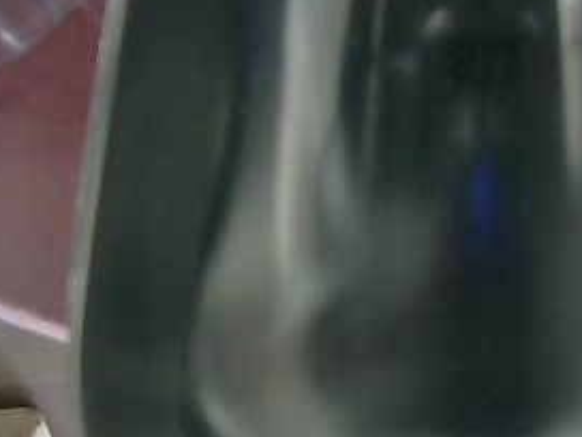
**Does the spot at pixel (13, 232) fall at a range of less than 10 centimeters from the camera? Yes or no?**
No.

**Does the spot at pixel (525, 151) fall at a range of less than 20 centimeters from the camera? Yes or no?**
Yes.

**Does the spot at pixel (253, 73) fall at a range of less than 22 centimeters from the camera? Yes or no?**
Yes.

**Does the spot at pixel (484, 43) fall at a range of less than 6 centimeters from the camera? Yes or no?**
No.

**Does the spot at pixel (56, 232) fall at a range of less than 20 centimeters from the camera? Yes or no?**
Yes.

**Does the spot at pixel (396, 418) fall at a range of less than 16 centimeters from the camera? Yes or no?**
Yes.

